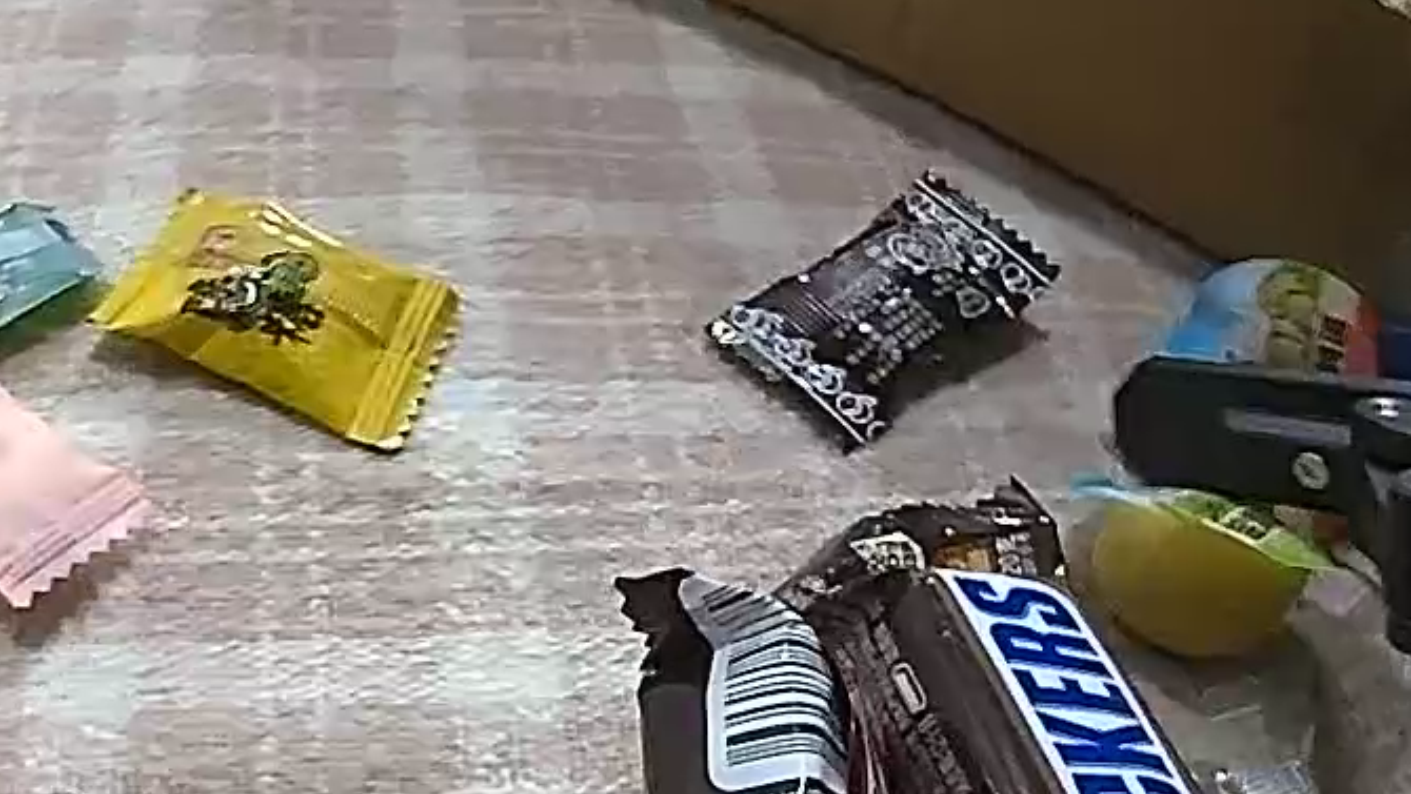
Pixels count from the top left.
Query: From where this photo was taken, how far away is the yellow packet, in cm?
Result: 15.5
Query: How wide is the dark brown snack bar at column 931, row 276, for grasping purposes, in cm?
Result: 2.5
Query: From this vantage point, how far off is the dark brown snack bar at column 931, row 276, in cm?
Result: 19.0
